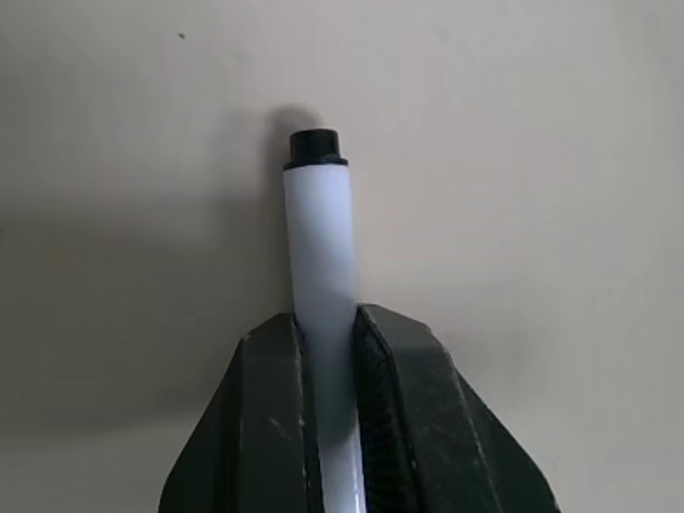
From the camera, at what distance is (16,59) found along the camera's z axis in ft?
0.31

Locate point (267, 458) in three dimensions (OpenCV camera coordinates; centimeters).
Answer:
(-0.7, 1.9, 6.5)

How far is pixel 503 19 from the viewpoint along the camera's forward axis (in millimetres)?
121

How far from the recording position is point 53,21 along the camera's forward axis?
0.10 meters

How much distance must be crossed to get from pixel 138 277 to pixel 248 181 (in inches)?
0.87

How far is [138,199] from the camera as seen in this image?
10.0 cm

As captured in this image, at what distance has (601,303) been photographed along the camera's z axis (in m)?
0.12

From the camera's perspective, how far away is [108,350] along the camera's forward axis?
97 millimetres

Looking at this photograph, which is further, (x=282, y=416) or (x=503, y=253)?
(x=503, y=253)

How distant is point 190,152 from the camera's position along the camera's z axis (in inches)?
4.03

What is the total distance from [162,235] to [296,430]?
4.4cm

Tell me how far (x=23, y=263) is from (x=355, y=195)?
5.2 centimetres

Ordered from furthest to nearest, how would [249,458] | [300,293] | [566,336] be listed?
[566,336] → [300,293] → [249,458]

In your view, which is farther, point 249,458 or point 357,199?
point 357,199

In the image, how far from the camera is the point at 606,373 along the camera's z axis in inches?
4.85

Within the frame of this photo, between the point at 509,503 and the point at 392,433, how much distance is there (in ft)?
0.04

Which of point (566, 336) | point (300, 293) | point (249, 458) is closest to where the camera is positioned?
point (249, 458)

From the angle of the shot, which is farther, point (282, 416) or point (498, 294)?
point (498, 294)

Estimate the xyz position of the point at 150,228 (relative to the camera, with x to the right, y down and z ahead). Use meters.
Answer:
(-0.029, -0.004, 0.100)

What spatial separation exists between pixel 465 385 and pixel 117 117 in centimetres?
6.2

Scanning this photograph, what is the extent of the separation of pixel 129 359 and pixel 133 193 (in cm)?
2.5

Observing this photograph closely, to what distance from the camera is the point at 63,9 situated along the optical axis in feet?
0.32

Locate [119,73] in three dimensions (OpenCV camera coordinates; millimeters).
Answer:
(-33, -27, 100)
